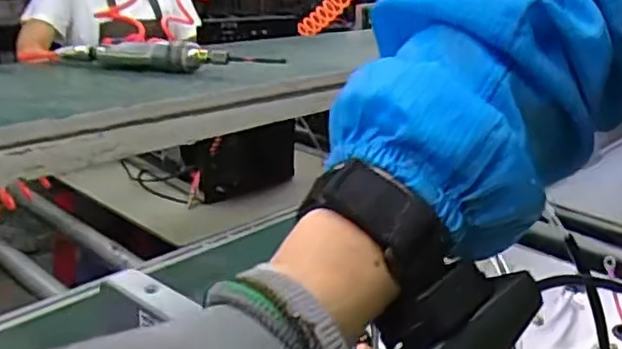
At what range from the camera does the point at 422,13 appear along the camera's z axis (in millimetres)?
267

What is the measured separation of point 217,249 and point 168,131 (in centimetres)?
56.2

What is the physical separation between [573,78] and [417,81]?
2.89 inches

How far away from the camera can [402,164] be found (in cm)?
23.5

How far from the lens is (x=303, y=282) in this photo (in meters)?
0.21

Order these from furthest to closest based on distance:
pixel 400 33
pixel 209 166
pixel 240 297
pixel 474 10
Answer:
pixel 209 166 → pixel 400 33 → pixel 474 10 → pixel 240 297

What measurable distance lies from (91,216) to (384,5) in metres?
1.19

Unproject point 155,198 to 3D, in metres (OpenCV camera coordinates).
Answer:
(-0.347, 0.054, 1.414)

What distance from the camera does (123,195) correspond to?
1370mm

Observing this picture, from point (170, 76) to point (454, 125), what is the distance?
2.147 feet

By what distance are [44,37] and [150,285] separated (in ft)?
5.10

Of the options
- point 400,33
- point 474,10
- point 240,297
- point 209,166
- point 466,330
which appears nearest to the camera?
point 240,297

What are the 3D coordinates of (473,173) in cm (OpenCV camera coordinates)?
(6.2, 0.0, 23.2)

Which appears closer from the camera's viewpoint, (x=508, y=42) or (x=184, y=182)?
(x=508, y=42)

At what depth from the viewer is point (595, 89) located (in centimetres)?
26.0

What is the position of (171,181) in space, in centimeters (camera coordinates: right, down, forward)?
(-32.1, 1.7, 145.6)

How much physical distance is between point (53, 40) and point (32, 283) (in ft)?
2.73

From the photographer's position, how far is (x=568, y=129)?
268 mm

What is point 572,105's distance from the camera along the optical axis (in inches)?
10.30

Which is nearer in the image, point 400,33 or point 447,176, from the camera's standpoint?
point 447,176

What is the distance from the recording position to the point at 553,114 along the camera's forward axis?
263mm

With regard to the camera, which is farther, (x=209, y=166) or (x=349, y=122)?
(x=209, y=166)

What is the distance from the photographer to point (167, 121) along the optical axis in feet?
2.40
